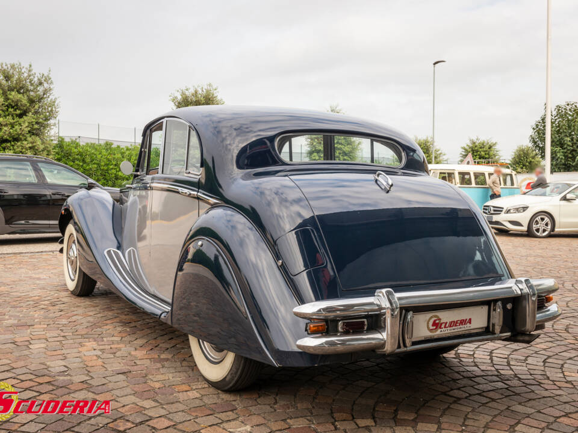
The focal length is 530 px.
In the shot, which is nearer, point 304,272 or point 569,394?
point 304,272

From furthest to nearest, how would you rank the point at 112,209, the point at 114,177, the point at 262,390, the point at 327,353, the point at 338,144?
1. the point at 114,177
2. the point at 112,209
3. the point at 338,144
4. the point at 262,390
5. the point at 327,353

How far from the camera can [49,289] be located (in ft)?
19.4

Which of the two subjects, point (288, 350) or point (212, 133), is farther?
point (212, 133)

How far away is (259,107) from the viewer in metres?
3.91

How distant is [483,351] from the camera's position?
157 inches

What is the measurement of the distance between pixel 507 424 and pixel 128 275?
2970mm

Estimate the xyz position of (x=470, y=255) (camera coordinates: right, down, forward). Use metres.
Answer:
(1.03, 0.22, 3.02)

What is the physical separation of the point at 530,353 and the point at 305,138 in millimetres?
2327

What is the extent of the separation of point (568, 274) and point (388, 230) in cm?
553

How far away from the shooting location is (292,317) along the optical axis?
2562 millimetres

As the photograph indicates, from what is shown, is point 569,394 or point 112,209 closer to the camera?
point 569,394

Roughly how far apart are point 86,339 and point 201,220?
5.60 feet

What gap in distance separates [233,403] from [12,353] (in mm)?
1823

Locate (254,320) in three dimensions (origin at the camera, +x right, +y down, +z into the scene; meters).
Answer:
(-0.17, 0.52, 2.65)

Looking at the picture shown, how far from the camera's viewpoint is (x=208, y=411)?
2820 millimetres

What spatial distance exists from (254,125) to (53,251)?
7.12m

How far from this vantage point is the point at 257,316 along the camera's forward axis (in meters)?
2.64

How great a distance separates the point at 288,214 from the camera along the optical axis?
2789 millimetres

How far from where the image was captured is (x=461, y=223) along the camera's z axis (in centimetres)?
310

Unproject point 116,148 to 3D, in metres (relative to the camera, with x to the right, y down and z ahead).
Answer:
(-6.40, -2.54, 19.67)

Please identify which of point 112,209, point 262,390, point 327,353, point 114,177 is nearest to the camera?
point 327,353

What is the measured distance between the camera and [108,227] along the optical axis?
4.85 meters
